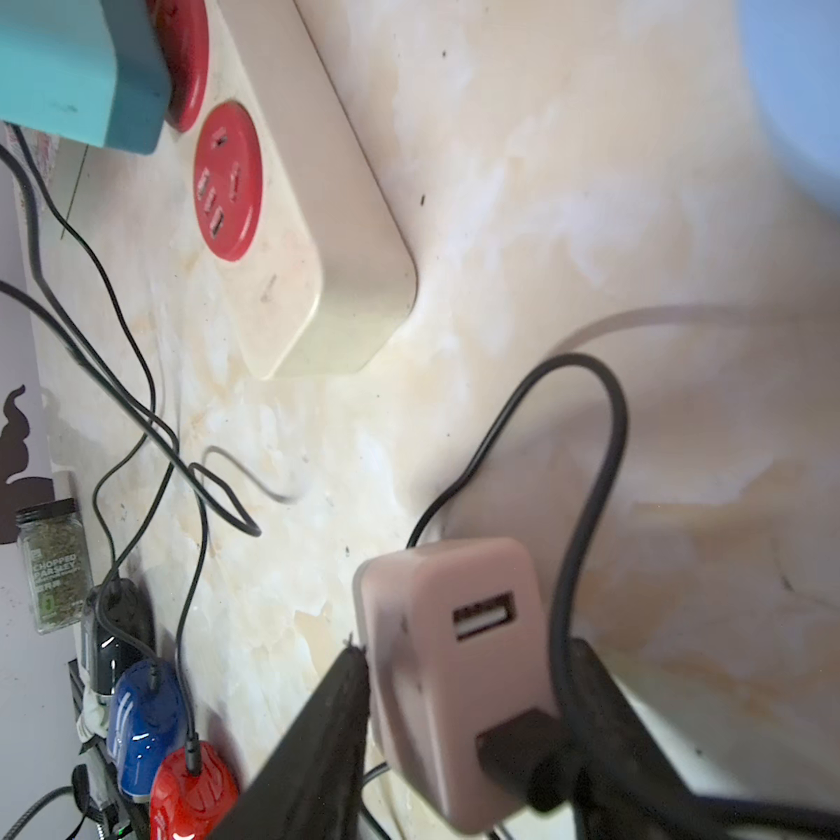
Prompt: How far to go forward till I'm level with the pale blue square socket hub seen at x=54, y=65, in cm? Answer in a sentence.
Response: The pale blue square socket hub seen at x=54, y=65 lies ahead of the gripper tips, along the gripper axis, by 6.8 cm.

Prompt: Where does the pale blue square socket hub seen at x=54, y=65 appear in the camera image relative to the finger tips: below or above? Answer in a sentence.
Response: In the camera image, the pale blue square socket hub seen at x=54, y=65 is above the finger tips.

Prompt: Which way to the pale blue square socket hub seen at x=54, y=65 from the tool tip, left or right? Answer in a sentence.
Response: The pale blue square socket hub seen at x=54, y=65 lies to the gripper's left.

